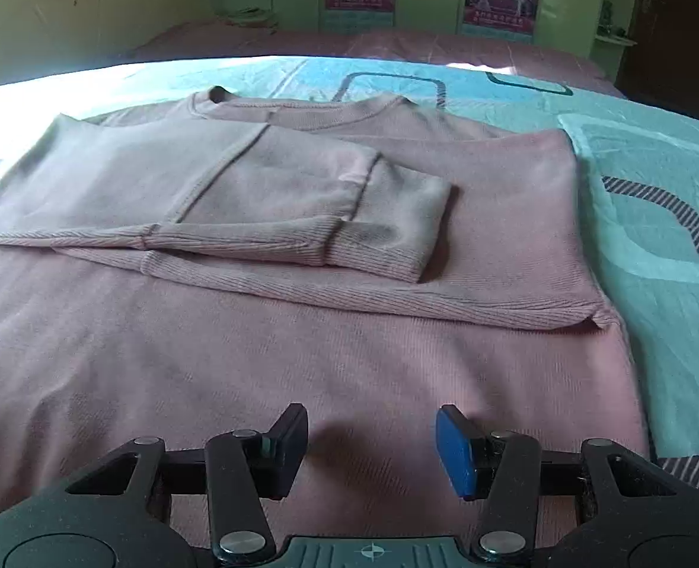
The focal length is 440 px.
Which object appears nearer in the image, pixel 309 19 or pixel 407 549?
pixel 407 549

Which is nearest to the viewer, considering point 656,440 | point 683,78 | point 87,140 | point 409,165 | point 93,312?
point 656,440

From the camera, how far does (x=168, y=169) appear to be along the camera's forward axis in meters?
0.284

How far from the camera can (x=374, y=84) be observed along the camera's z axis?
1.408 ft

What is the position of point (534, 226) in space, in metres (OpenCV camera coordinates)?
(0.107, -0.035, 0.242)

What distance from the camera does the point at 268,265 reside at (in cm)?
22.5

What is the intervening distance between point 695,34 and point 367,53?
8.108 feet

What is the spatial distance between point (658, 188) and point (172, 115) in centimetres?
43.5

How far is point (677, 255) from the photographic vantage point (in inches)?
9.20

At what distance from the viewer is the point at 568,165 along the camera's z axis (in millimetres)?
281

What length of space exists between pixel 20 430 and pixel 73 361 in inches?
1.71

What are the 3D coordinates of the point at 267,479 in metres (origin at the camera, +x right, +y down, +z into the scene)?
(-0.020, 0.045, 0.095)

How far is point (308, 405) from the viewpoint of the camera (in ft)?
0.552

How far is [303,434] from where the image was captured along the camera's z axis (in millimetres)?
128

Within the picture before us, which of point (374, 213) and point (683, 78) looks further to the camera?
point (683, 78)

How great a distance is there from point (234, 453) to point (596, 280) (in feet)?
0.630

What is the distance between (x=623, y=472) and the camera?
0.070 m

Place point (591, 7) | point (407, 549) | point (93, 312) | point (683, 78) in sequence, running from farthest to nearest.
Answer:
point (683, 78) > point (591, 7) > point (93, 312) > point (407, 549)

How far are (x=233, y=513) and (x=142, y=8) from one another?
2087mm

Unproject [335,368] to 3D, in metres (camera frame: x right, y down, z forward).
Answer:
(-0.006, 0.035, 0.181)

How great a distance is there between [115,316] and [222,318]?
5.8cm

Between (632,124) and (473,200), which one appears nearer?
(473,200)

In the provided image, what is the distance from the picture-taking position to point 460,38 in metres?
1.582
